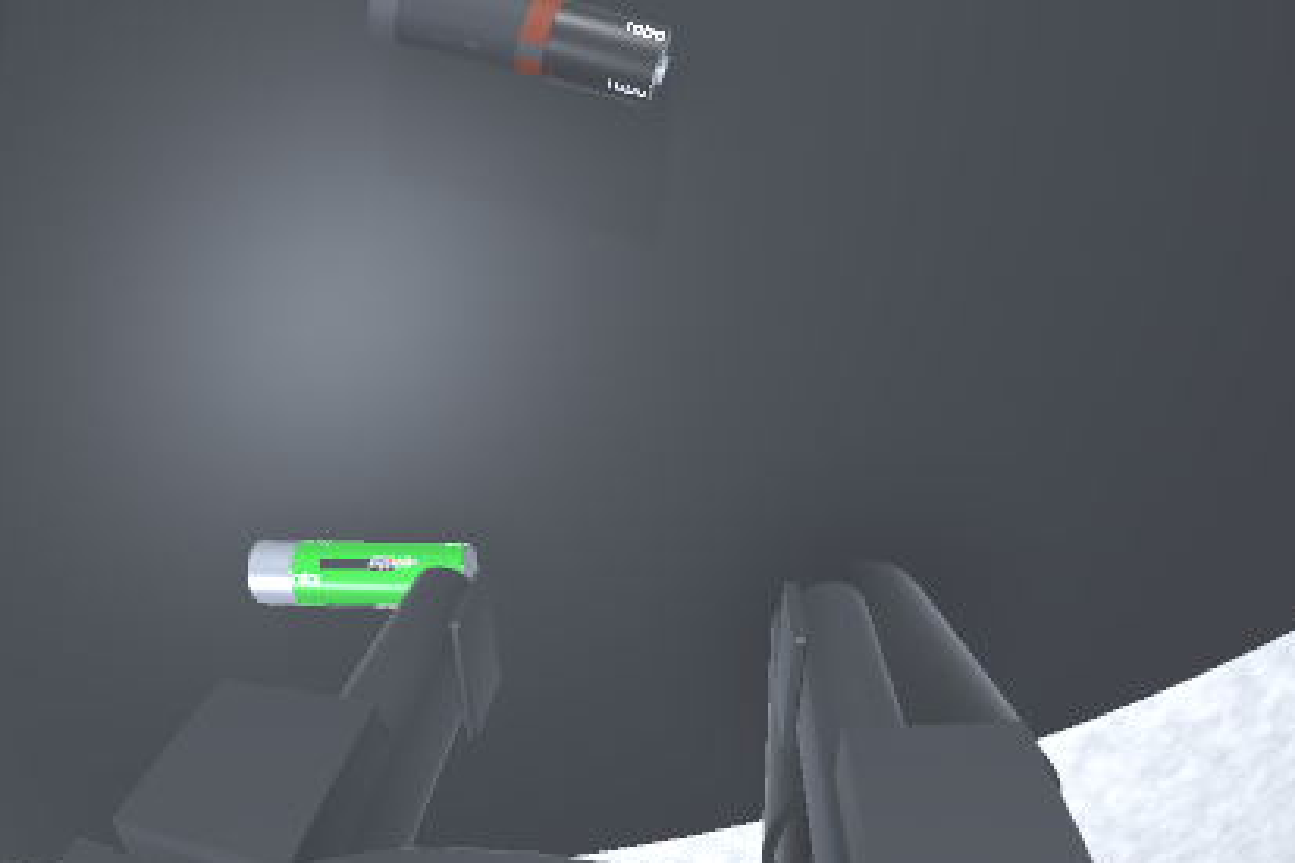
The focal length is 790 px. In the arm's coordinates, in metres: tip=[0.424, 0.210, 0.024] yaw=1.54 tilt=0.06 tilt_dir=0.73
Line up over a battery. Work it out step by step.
Battery: at (346, 569)
Going straight down, the gripper lands at: (648, 446)
Error right in the picture ≈ -0.081 m
Error up in the picture ≈ -0.031 m
Picture right, in the arm's axes = (cos(yaw), sin(yaw)) = (cos(1.54), sin(1.54)) = (0.031, 1.000)
Picture up, in the arm's axes = (-sin(yaw), cos(yaw)) = (-1.000, 0.031)
Move = error right × picture right + error up × picture up = -0.081 × (0.031, 1.000) + (-0.031) × (-1.000, 0.031) = (0.028, -0.082) m
New position = tip + move = (0.424, 0.210) + (0.028, -0.082) = (0.452, 0.128) m
Length of the move = √(0.028² + (-0.082)²) = 0.087 m
Lined up before moving (within 0.02 m)? 0.087 ≥ 0.02, so no
